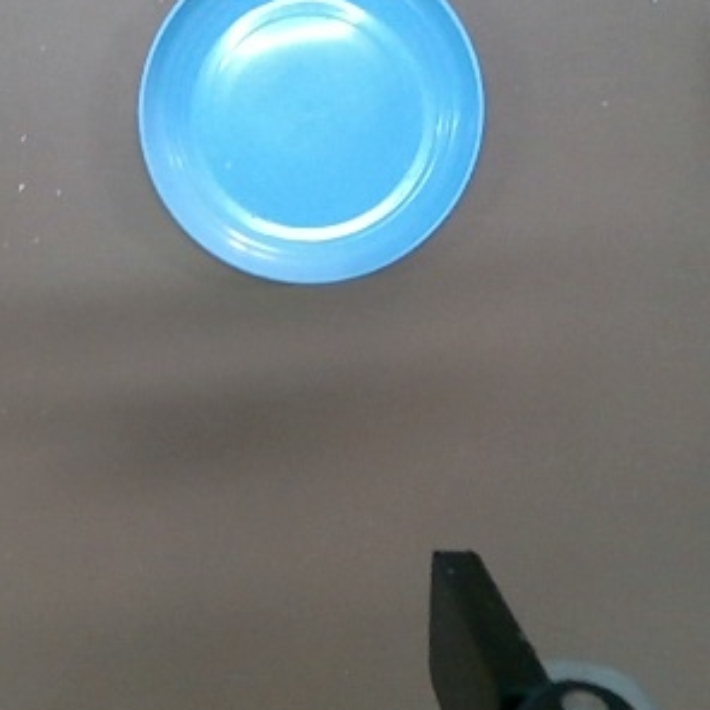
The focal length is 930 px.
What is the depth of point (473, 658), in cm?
12.3
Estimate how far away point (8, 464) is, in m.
0.60
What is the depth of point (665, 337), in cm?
57.7
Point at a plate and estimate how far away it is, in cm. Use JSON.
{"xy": [310, 113], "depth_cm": 55.6}
